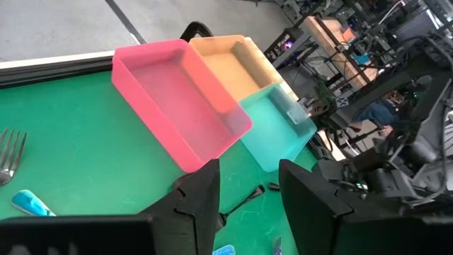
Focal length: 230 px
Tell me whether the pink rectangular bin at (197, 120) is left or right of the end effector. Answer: Going by the photo, left.
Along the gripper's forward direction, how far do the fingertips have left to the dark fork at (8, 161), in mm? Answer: About 149 millimetres, forward only.
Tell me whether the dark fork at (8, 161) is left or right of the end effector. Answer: Left, that's it.
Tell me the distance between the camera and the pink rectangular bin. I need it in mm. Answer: 504 millimetres or so.
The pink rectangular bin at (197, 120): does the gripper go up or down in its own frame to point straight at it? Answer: It's down in the gripper's frame.
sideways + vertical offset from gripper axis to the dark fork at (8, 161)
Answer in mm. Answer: Shift 279 millimetres to the left and 76 millimetres down.
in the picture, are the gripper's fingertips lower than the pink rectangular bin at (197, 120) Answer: Yes.
